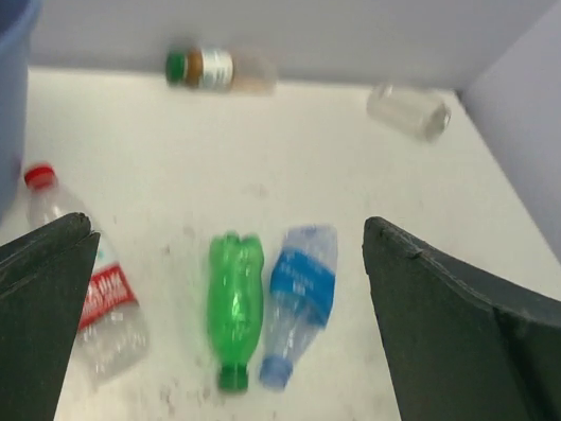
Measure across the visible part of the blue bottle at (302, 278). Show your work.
True size: about 17.4 cm
Endpoints: (292, 372), (308, 226)
Apparent size = sqrt((308 - 292)^2 + (372 - 226)^2) = 147 px
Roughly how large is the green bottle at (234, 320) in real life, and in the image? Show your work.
True size: about 15.7 cm
Endpoints: (233, 392), (236, 235)
Apparent size = sqrt((236 - 233)^2 + (392 - 235)^2) = 157 px
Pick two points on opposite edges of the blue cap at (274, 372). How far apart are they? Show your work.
True size: about 3.4 cm
Endpoints: (270, 388), (280, 356)
Apparent size = sqrt((280 - 270)^2 + (388 - 356)^2) = 34 px
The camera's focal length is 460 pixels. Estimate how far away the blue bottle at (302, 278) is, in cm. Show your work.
Depth = focal length * true size / apparent size = 460 * 17.4 / 147 = 54.4 cm
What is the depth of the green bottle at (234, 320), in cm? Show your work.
Depth = focal length * true size / apparent size = 460 * 15.7 / 157 = 46.0 cm
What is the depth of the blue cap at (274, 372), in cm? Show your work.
Depth = focal length * true size / apparent size = 460 * 3.4 / 34 = 46.0 cm
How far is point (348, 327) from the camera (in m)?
0.561
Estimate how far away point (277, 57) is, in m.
0.736
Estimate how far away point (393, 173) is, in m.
0.742
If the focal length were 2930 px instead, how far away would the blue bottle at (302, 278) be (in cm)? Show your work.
Depth = focal length * true size / apparent size = 2930 * 17.4 / 147 = 346.8 cm
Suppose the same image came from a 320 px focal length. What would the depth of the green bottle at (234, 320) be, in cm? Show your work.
Depth = focal length * true size / apparent size = 320 * 15.7 / 157 = 32.0 cm
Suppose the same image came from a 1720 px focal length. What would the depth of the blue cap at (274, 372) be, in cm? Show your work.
Depth = focal length * true size / apparent size = 1720 * 3.4 / 34 = 172.0 cm
